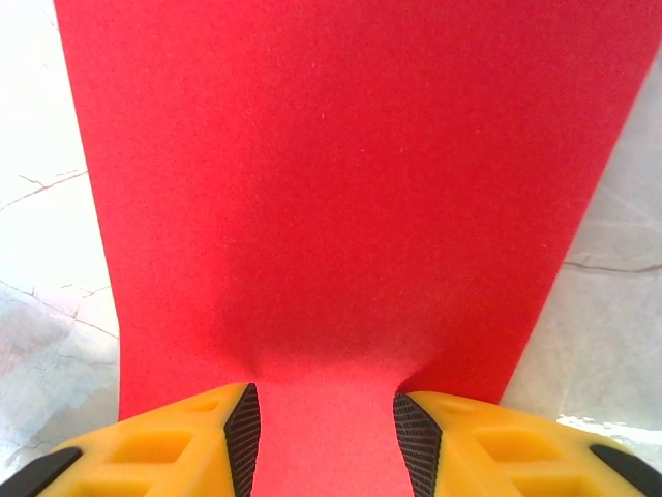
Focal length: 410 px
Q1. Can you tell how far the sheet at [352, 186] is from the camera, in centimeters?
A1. around 7.1 cm

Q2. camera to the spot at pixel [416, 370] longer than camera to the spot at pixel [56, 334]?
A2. no

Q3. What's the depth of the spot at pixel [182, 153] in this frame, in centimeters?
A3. around 7.9 cm

